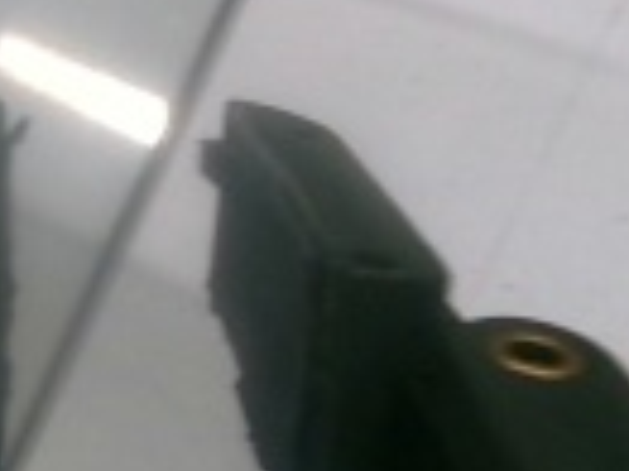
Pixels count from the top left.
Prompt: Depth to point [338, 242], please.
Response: Roughly 8.0 centimeters.

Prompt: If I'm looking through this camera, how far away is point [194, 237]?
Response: Estimated at 18.8 centimeters.

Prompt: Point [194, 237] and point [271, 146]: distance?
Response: Straight line: 9.4 centimeters.

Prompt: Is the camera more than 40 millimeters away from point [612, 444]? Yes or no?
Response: Yes

